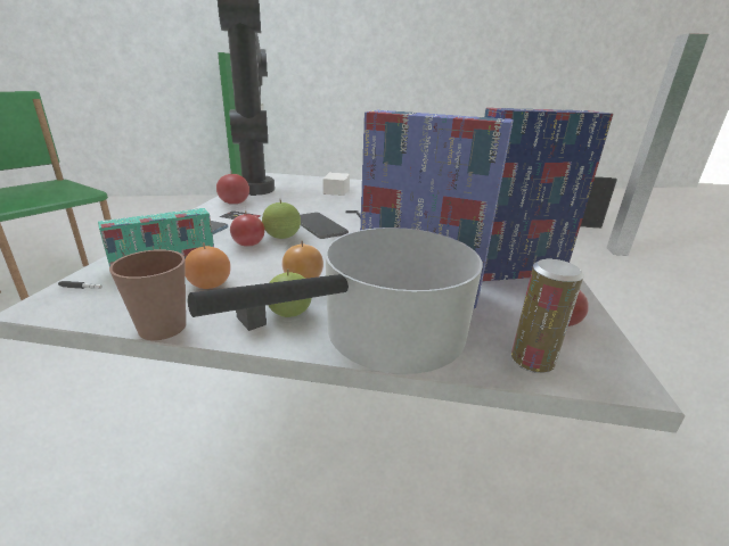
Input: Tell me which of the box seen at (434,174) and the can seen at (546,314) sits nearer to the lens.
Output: The can.
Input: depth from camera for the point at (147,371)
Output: About 1.402m.
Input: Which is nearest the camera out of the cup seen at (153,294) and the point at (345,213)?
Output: The cup seen at (153,294).
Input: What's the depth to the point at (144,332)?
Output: About 0.509m.
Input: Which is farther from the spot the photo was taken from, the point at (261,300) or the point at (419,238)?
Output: The point at (419,238).
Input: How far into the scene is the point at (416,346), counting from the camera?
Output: About 0.458m.
